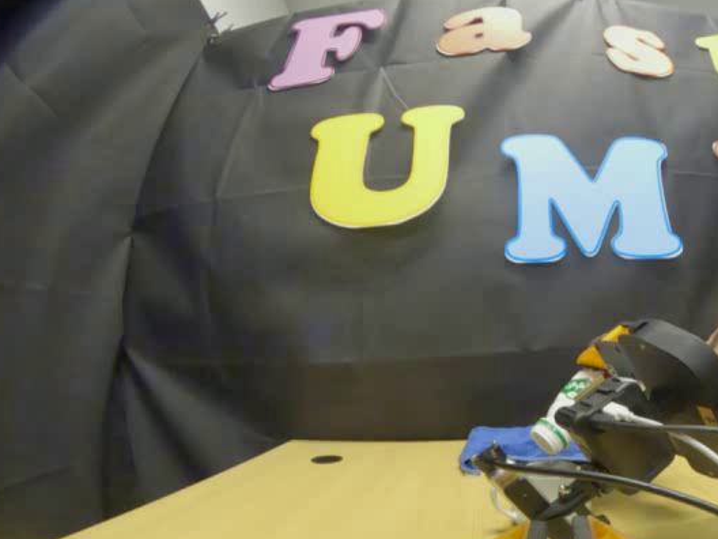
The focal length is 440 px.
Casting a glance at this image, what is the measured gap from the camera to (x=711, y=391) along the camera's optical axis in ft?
0.636

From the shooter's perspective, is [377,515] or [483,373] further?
[483,373]

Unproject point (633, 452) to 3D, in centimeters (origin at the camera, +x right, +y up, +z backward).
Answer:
(18.2, -14.5, -23.1)

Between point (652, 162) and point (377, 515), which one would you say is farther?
point (652, 162)

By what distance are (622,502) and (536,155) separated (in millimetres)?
796

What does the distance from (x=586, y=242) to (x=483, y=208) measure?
9.06 inches

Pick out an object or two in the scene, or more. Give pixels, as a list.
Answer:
- tilted bottle (560,417)

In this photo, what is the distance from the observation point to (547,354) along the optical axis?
2.497 feet

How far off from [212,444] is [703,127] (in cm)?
148.9

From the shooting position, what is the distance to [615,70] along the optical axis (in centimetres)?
89.4

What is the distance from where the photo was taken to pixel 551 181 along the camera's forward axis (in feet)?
2.772

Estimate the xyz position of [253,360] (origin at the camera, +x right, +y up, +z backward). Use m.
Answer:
(-0.248, -0.211, -0.949)

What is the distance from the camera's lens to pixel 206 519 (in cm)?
46.2

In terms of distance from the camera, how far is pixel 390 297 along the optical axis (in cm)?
88.4

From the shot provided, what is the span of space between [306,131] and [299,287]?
0.451m

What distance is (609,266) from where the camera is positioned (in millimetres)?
763

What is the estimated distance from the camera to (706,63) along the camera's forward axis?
0.832 metres

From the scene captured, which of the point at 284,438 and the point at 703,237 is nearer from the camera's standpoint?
the point at 703,237
